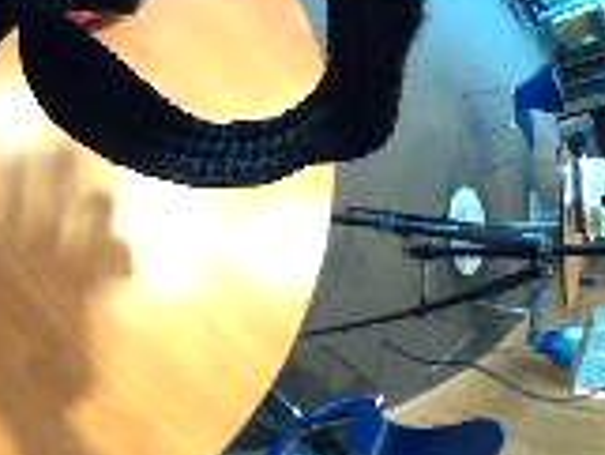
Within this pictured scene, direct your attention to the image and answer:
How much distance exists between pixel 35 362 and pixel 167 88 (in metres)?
0.25

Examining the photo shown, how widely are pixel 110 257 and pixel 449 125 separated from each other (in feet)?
6.19

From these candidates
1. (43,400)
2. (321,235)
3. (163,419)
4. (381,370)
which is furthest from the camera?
(381,370)

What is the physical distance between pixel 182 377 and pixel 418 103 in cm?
168.2

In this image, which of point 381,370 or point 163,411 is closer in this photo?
point 163,411

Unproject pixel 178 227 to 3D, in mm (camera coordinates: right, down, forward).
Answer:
(-97, -1, 210)

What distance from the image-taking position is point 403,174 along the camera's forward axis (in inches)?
53.41

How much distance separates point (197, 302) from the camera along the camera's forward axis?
8.46 inches

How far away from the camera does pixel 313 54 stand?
0.31 meters

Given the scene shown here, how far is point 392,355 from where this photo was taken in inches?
54.84

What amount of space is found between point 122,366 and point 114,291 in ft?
0.20

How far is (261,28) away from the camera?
0.27m

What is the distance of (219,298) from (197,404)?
0.328ft

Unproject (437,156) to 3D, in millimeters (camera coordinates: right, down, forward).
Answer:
(750, -393, 1514)

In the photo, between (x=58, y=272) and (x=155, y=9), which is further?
(x=155, y=9)

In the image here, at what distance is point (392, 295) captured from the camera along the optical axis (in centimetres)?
133.6

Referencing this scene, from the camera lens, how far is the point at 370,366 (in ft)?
4.32

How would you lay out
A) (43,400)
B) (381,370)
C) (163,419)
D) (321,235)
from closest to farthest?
(43,400), (163,419), (321,235), (381,370)

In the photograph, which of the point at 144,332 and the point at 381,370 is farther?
the point at 381,370

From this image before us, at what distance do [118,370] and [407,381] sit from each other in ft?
5.45

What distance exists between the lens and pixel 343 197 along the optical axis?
3.794ft

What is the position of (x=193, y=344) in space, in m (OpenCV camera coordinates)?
(-0.088, 0.097, 0.211)

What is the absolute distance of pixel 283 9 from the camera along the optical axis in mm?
291
